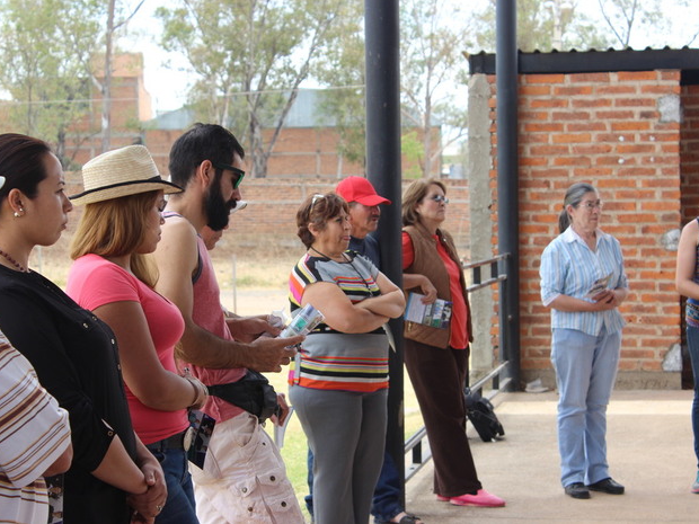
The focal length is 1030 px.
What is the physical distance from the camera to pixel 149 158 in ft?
9.91

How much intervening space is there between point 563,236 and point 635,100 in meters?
3.58

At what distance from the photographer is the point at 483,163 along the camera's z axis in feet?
30.3

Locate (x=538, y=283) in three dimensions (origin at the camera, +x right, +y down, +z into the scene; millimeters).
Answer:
(1644, 187, 8995)

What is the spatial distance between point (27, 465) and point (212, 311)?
1.36m

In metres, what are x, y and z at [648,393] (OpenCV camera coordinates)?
(2.55, 1.12, 8.81)

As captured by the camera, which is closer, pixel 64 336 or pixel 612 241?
pixel 64 336

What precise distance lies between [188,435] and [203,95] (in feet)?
120

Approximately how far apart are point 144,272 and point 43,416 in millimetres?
962

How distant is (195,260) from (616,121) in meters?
6.54

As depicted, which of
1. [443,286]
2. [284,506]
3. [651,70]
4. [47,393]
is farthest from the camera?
[651,70]

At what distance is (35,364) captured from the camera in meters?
2.30

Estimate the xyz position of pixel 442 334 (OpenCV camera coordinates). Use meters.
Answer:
(0.48, 0.37, 5.35)

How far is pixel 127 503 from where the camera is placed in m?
2.52

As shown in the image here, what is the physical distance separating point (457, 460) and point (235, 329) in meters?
2.31

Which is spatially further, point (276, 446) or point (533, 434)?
point (533, 434)

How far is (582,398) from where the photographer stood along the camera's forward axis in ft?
19.0

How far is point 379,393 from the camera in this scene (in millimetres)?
4247

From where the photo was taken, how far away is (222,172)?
11.1 feet

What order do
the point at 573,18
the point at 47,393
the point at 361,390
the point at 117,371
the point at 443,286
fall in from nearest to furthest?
the point at 47,393 → the point at 117,371 → the point at 361,390 → the point at 443,286 → the point at 573,18

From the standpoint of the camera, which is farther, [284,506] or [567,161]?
[567,161]

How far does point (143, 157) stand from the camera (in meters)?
3.00

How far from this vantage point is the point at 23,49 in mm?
36487
